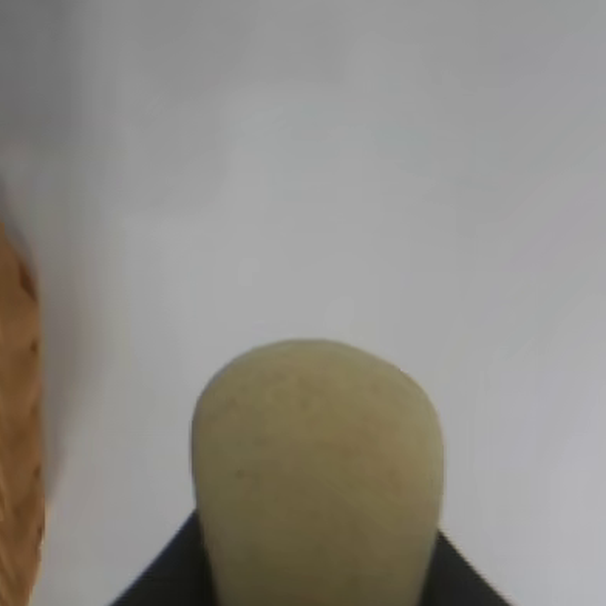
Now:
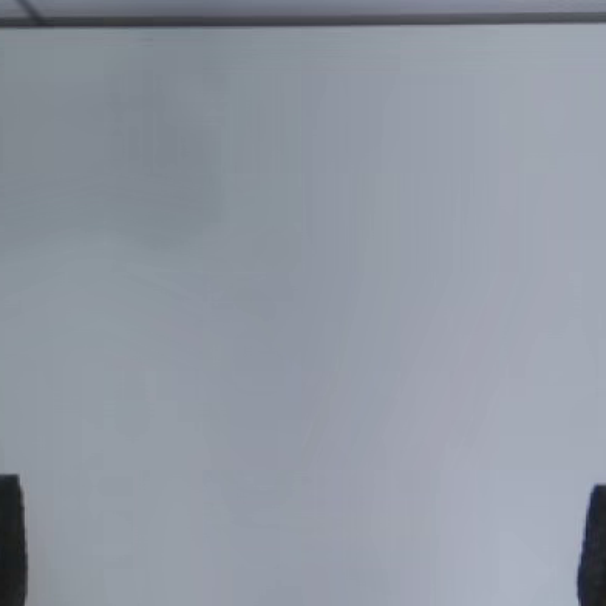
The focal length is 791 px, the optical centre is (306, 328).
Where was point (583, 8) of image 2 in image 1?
out of view
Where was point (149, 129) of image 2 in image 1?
out of view
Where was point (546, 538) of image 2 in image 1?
out of view
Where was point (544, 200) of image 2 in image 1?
out of view
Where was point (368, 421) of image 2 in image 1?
[539, 127]
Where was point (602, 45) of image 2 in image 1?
out of view
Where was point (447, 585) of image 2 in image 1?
[595, 327]
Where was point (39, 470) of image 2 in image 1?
[157, 135]
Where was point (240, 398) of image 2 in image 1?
[392, 80]
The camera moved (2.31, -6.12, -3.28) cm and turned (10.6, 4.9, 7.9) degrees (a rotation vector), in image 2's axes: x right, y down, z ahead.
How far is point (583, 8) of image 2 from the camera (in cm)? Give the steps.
Same point in image 1: out of view, so can't triangulate
Depth by eye: about 30.6 cm
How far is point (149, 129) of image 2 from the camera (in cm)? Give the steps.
Same point in image 1: out of view, so can't triangulate
Depth by eye: about 31.5 cm
